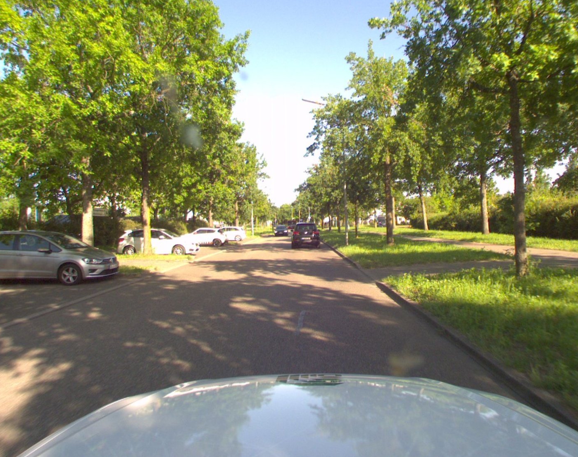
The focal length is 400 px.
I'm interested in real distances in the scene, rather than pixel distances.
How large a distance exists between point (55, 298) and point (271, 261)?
8.13 meters

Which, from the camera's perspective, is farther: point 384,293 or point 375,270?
point 375,270

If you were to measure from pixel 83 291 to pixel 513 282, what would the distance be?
988cm

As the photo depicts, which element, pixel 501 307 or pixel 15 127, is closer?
pixel 501 307

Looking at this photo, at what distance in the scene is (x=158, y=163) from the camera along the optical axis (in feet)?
65.3

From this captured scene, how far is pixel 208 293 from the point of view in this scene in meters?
9.12

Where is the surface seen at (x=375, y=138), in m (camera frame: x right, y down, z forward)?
(4.48, -4.59, 20.53)

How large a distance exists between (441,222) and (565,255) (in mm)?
31475

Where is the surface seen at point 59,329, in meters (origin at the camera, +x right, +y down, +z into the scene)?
(-3.66, 1.60, 6.57)

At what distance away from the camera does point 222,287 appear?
9.90 meters

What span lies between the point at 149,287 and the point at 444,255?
31.6ft

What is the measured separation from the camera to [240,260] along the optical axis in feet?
58.1

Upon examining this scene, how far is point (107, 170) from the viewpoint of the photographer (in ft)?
76.9

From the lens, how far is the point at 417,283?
309 inches

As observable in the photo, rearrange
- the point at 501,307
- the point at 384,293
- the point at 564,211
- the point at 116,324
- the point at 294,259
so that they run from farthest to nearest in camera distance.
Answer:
the point at 564,211
the point at 294,259
the point at 384,293
the point at 116,324
the point at 501,307

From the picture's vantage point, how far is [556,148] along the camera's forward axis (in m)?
18.7

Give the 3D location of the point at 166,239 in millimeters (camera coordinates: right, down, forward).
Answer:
(-6582, 582, 21883)

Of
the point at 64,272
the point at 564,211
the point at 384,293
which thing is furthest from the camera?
the point at 564,211

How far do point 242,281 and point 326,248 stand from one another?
1377 cm

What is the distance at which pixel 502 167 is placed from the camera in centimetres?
2918

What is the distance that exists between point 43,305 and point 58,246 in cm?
353

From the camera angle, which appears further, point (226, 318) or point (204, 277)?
point (204, 277)

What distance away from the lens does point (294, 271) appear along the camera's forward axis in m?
12.7
